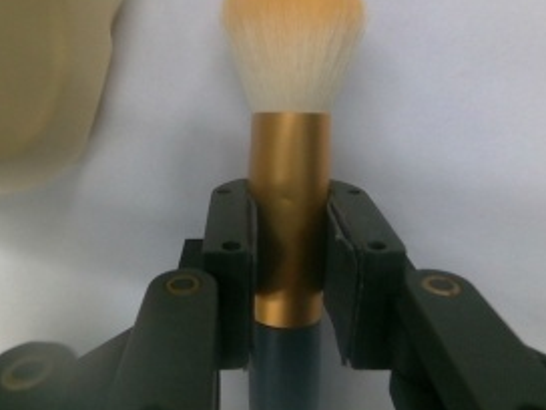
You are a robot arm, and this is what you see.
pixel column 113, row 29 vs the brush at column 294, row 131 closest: the brush at column 294, row 131
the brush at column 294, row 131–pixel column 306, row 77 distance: 0.4 inches
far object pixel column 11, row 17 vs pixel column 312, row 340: pixel column 312, row 340
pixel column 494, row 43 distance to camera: 4.3 inches
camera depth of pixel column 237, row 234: 2.8 inches
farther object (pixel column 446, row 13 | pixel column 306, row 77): pixel column 446, row 13
